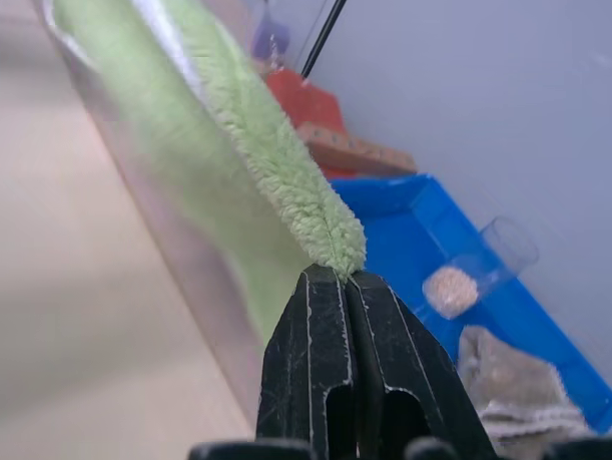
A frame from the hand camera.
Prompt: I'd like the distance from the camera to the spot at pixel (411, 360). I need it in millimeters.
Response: roughly 63 millimeters

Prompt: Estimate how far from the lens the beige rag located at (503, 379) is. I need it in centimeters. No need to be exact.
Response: roughly 40 centimeters

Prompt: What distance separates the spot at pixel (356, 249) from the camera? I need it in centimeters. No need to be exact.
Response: roughly 9 centimeters

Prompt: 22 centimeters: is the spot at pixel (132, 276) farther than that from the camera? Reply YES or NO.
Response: YES

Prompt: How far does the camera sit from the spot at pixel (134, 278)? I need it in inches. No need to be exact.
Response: roughly 13 inches

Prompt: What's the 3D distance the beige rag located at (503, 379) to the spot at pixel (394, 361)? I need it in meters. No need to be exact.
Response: roughly 0.41 meters

